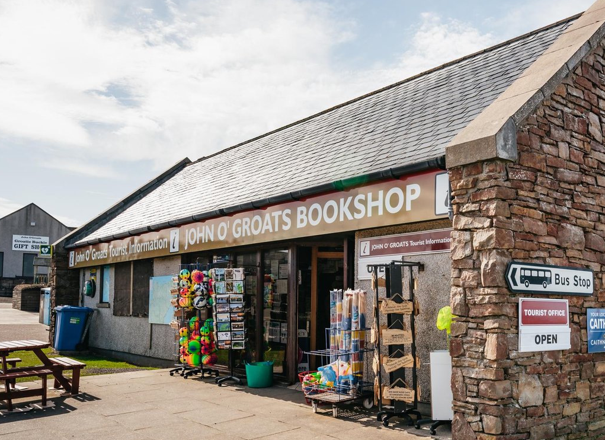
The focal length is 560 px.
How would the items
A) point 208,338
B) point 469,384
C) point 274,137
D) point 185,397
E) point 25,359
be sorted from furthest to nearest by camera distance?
1. point 274,137
2. point 25,359
3. point 208,338
4. point 185,397
5. point 469,384

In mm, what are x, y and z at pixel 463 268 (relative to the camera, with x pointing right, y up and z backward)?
(1651, -497, -5686)

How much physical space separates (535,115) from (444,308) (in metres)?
2.29

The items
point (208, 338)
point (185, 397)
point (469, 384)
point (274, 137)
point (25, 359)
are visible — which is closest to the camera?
point (469, 384)

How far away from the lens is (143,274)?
1375cm

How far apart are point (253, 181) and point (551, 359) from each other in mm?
6793

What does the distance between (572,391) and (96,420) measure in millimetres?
5595

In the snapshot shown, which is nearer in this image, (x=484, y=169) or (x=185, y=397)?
(x=484, y=169)

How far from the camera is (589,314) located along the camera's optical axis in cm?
634

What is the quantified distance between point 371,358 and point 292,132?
7107 millimetres

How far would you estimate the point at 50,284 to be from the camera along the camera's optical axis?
17.7 meters

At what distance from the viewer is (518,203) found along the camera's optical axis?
222 inches

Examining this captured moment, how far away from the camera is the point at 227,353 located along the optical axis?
10.5 m

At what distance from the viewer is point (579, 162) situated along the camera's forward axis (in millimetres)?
6494

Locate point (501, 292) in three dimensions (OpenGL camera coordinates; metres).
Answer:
(1.94, -0.70, -5.37)

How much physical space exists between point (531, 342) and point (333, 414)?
268 centimetres

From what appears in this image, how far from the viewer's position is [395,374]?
7065 mm

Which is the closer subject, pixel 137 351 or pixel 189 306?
pixel 189 306

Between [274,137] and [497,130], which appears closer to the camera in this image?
[497,130]

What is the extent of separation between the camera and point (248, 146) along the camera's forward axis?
15.1m

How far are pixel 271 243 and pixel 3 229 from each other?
37.0 m

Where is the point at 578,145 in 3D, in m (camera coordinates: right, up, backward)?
(3.23, 0.87, -6.50)

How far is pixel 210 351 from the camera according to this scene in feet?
32.9
